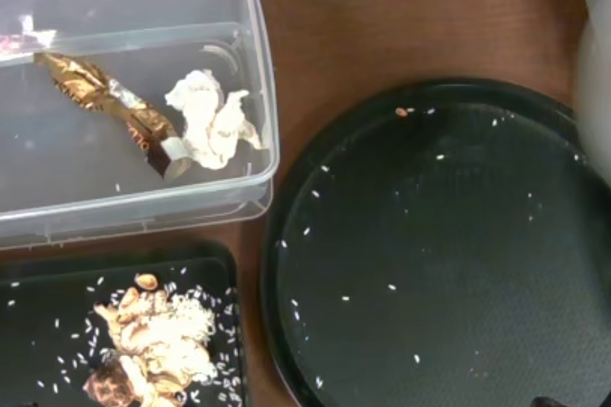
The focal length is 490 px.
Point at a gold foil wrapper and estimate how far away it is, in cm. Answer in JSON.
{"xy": [97, 92], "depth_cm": 42.3}
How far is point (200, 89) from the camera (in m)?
0.410
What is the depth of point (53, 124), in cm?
44.5
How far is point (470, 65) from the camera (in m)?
0.473
